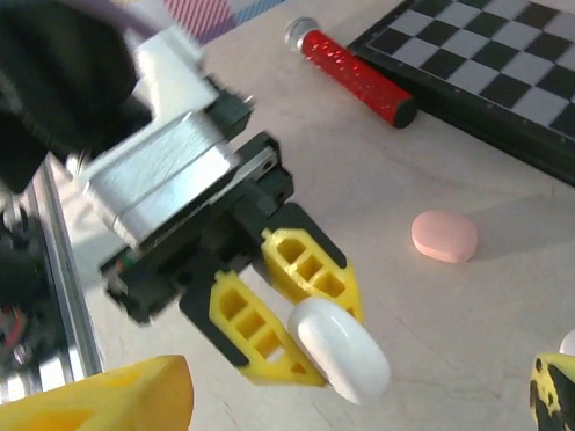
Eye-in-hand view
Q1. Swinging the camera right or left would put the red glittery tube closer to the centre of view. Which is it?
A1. right

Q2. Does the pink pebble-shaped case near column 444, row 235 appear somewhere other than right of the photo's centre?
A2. no

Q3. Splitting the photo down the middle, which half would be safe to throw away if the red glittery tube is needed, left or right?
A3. left

